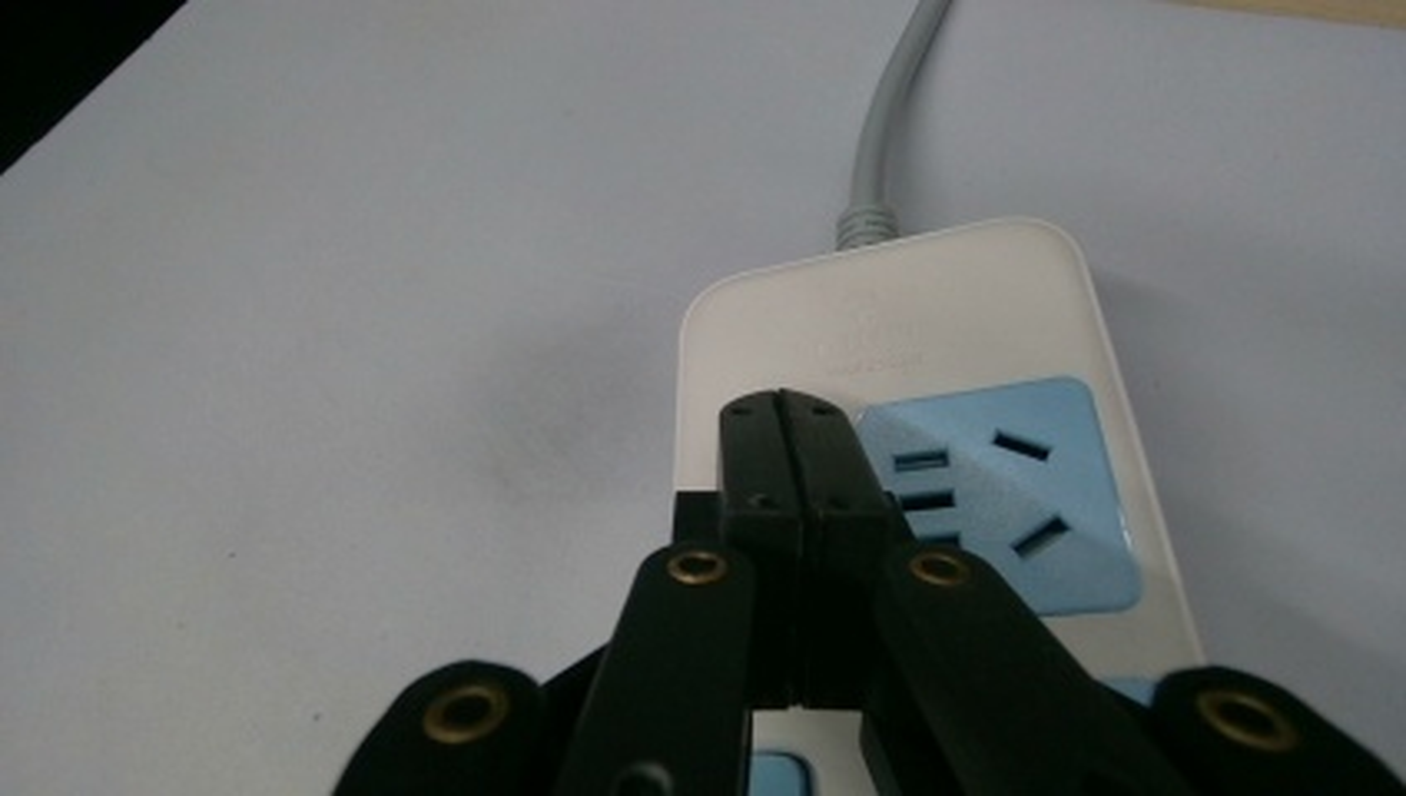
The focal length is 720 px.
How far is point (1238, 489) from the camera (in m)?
0.12
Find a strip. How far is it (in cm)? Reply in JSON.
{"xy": [930, 333], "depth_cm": 11.6}
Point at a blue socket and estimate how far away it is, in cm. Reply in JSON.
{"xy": [999, 489], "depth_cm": 10.0}
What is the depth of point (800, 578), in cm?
7.6
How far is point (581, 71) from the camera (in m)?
0.23
